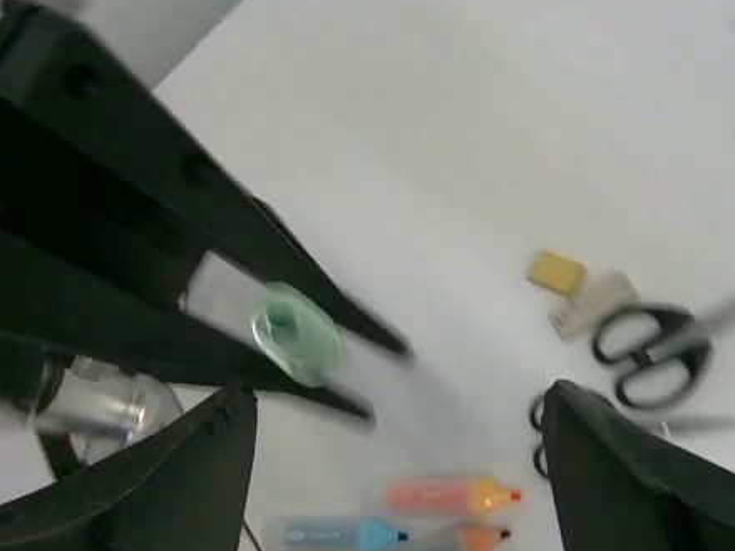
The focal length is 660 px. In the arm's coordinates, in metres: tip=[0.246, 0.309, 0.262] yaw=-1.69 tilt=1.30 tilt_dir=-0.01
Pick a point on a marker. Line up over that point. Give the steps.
Marker: at (464, 546)
Going straight down, the gripper lands at: (569, 517)
Offset right in the picture ≈ -0.061 m
Offset up in the picture ≈ -0.014 m
Picture right, in the arm's axes = (cos(yaw), sin(yaw)) = (cos(-1.69), sin(-1.69)) = (-0.119, -0.993)
Picture up, in the arm's axes = (-sin(yaw), cos(yaw)) = (0.993, -0.119)
Move = offset right × picture right + offset up × picture up = -0.061 × (-0.119, -0.993) + (-0.014) × (0.993, -0.119) = (-0.007, 0.062) m
Goal = tip + move = (0.246, 0.309) + (-0.007, 0.062) = (0.239, 0.371) m
Length of the move = √((-0.007)² + 0.062²) = 0.062 m
Lined up before moving (within 0.02 m)? 0.062 ≥ 0.02, so no
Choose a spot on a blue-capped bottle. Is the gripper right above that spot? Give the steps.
Blue-capped bottle: at (287, 535)
Going straight down, the gripper lands at: (569, 517)
Offset right in the picture ≈ -0.184 m
Offset up in the picture ≈ -0.004 m
Picture right, in the arm's axes = (cos(yaw), sin(yaw)) = (cos(-1.69), sin(-1.69)) = (-0.119, -0.993)
Picture up, in the arm's axes = (-sin(yaw), cos(yaw)) = (0.993, -0.119)
Move = offset right × picture right + offset up × picture up = -0.184 × (-0.119, -0.993) + (-0.004) × (0.993, -0.119) = (0.018, 0.183) m
Goal = tip + move = (0.246, 0.309) + (0.018, 0.183) = (0.264, 0.492) m
Length of the move = √(0.018² + 0.183²) = 0.184 m
Lined up (within 0.02 m)? 0.184 ≥ 0.02, so no
